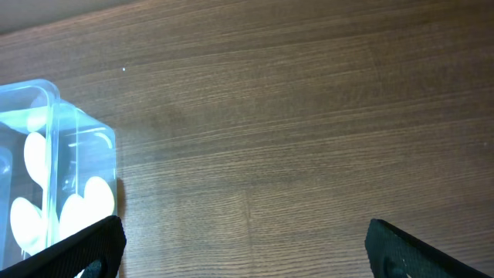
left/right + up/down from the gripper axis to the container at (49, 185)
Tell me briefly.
Move the gripper 150 millimetres left and 41 millimetres down.
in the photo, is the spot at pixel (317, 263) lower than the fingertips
Yes.
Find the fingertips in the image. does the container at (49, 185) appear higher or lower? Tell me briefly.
In the image, the container at (49, 185) appears higher than the fingertips.
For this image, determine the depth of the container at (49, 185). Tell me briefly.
I'd say 189 millimetres.
